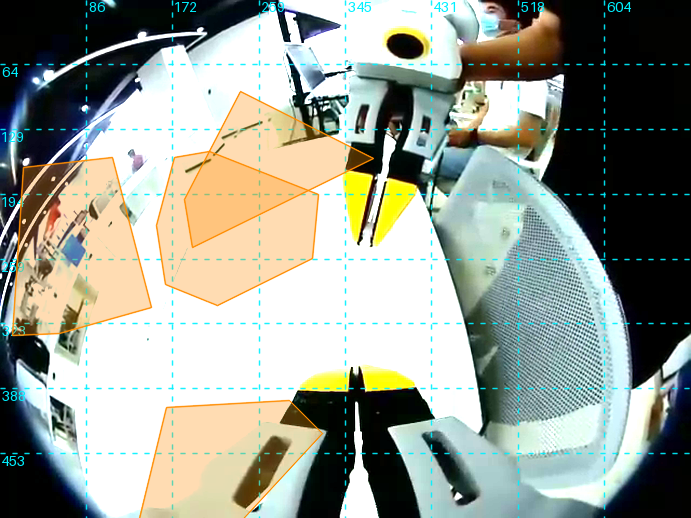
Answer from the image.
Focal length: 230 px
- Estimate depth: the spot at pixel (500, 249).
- 10.2 inches
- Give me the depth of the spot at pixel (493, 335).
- 9.9 inches
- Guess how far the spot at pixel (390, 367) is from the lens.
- 10.1 inches
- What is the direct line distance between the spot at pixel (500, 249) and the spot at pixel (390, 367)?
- 8.3 inches
